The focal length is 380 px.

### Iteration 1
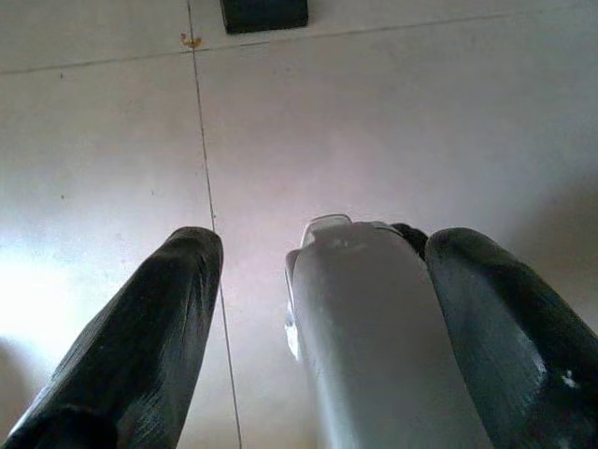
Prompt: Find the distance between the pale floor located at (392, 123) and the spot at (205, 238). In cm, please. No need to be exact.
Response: I'd say 46 cm.


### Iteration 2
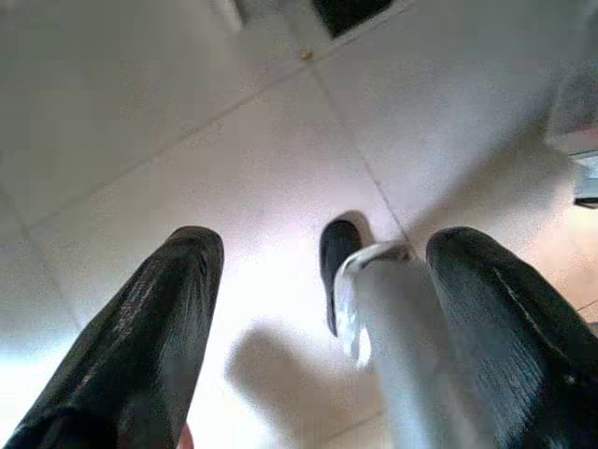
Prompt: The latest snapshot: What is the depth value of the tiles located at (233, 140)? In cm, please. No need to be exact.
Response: 63 cm.

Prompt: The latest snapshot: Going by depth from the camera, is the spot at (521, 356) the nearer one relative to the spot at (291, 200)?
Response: yes


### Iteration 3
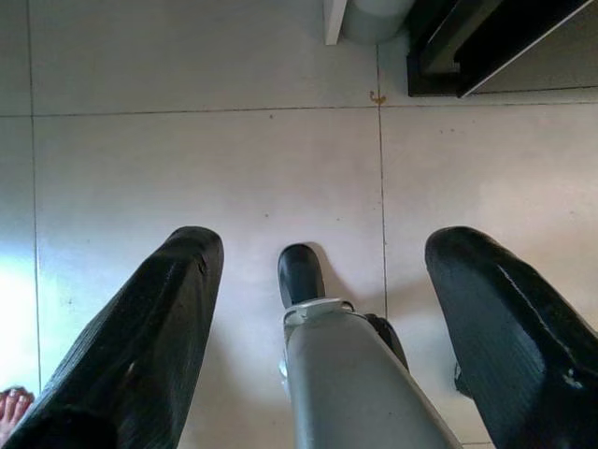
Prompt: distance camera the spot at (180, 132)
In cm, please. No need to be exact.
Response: Maybe 61 cm.

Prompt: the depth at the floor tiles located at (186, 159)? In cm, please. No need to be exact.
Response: Around 62 cm.

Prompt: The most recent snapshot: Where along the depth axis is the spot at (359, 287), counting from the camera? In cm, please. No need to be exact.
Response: I'd estimate 63 cm.

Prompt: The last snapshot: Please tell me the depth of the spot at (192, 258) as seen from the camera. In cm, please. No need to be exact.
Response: Approximately 8 cm.

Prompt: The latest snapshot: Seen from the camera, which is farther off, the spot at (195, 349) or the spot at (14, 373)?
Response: The spot at (14, 373) lies farther out.

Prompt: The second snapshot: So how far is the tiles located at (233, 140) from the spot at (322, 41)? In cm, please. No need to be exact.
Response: About 22 cm apart.

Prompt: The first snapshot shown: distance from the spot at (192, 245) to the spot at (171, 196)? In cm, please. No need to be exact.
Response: Somewhere around 44 cm.

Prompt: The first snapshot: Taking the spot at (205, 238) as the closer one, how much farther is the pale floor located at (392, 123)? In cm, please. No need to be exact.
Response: Just about 42 cm.

